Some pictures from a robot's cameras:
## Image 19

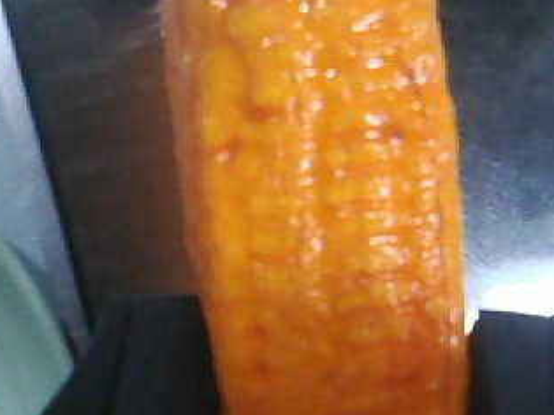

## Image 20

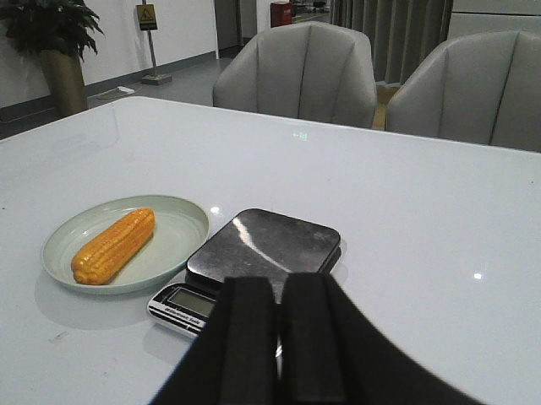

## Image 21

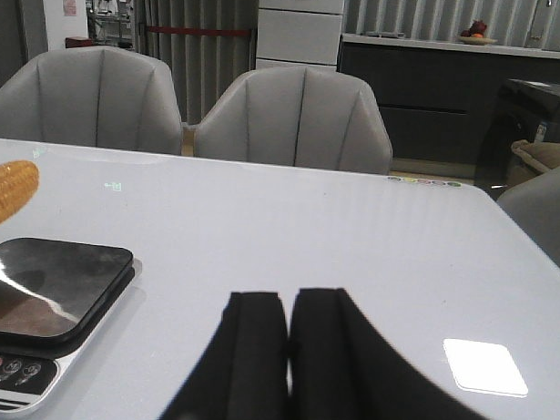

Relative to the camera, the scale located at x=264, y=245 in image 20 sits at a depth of 0.466 meters.
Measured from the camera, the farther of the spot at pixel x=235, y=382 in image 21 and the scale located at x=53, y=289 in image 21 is the scale located at x=53, y=289 in image 21.
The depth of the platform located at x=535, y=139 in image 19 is 0.201 meters.
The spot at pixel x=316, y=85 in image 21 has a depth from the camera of 1.149 meters.
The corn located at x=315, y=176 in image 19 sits 0.095 meters from the camera.
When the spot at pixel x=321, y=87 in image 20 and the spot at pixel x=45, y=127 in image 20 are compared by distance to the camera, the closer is the spot at pixel x=45, y=127 in image 20.
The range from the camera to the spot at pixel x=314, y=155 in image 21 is 1.155 meters.
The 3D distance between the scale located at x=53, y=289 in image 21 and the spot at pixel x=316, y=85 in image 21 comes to 0.901 meters.
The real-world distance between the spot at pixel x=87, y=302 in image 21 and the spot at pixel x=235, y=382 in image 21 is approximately 0.334 meters.
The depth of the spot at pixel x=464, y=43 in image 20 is 1.047 meters.
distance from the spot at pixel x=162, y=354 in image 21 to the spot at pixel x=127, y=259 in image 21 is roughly 0.110 meters
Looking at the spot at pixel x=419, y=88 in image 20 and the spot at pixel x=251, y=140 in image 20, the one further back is the spot at pixel x=419, y=88 in image 20.
